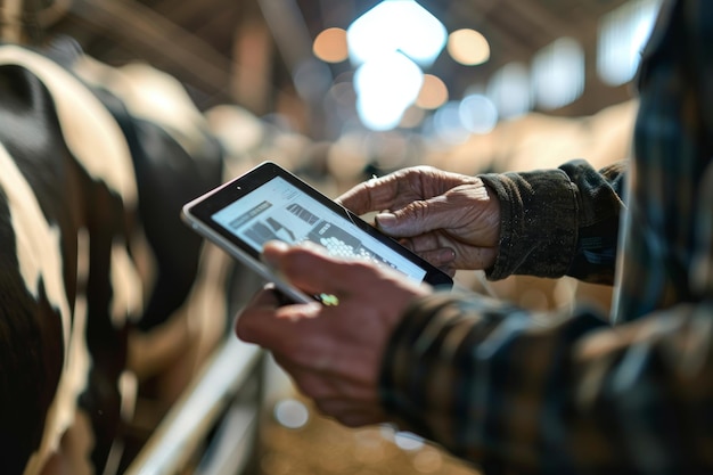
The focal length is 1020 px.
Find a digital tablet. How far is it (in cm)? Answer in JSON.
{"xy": [295, 223], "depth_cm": 76.8}
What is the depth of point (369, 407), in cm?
62.5
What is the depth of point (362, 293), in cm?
62.9
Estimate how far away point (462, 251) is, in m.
0.887
